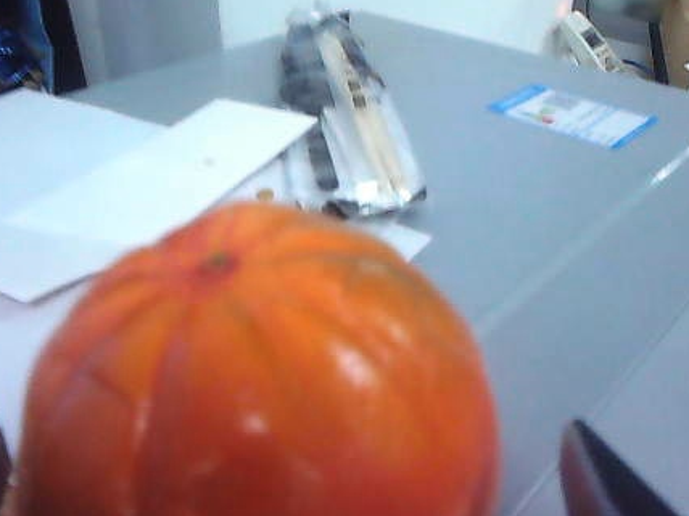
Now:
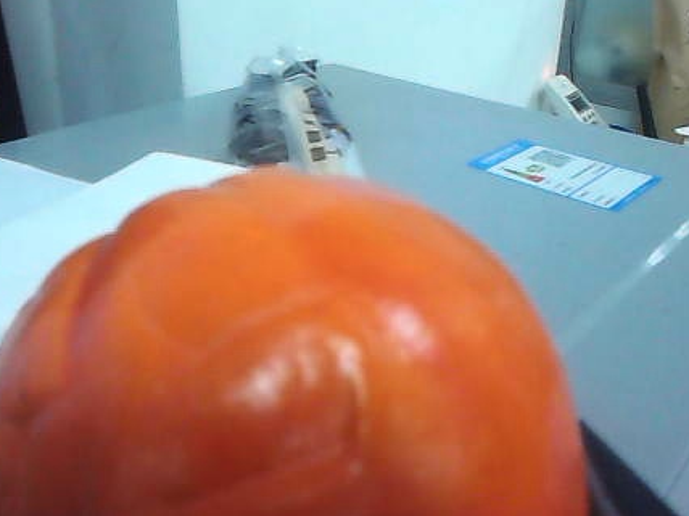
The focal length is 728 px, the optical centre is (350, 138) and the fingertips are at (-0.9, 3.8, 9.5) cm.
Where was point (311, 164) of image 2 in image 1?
[354, 111]
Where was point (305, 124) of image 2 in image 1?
[344, 74]
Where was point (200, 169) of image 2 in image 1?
[258, 116]
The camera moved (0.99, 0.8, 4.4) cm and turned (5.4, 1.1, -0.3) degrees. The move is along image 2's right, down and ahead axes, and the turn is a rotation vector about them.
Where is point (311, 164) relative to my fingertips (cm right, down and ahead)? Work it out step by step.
Same point in image 1: (354, 111)
Lens distortion: small
Without the rotation = (354, 111) rotated by (-5.4, -1.1, 0.3) degrees = (340, 180)
Shift in x = 340 - 311 = 29 px
Pixels from centre = 340 - 350 = -10 px
Depth = (focal length · move right - pixels from centre · move ahead) / shift = (728 · 0.99 - (-10) · 4.4) / 29 = (720.72 - (-44)) / 29 = 764.72 / 29 = 26.4 cm
Right of the camera = (x - centre x) · depth / focal length = (311 - 350) · 26.4 / 728 = -1.4 cm
Down from the camera = (y - centre y) · depth / focal length = (164 - 138) · 26.4 / 728 = 0.9 cm
From the fingertips = (right, down, depth) - fingertips = (-1.4, 0.9, 26.4) - (-0.9, 3.8, 9.5) = (-0.5, -2.9, 16.9) cm
If I closed now, would that point be between the fingertips? no
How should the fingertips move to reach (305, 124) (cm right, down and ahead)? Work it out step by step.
Same point in image 1: (344, 74)
Lens distortion: small
Without the rotation = (344, 74) rotated by (-5.4, -1.1, 0.3) degrees = (330, 143)
Shift in x = 330 - 305 = 25 px
Pixels from centre = 330 - 350 = -20 px
Depth = (focal length · move right - pixels from centre · move ahead) / shift = (728 · 0.99 - (-20) · 4.4) / 25 = (720.72 - (-88)) / 25 = 808.72 / 25 = 32.3 cm
Right of the camera = (x - centre x) · depth / focal length = (305 - 350) · 32.3 / 728 = -2.0 cm
Down from the camera = (y - centre y) · depth / focal length = (124 - 138) · 32.3 / 728 = -0.6 cm
From the fingertips = (right, down, depth) - fingertips = (-2.0, -0.6, 32.3) - (-0.9, 3.8, 9.5) = (-1.1, -4.4, 22.8) cm
If I closed now, would that point be between the fingertips? no
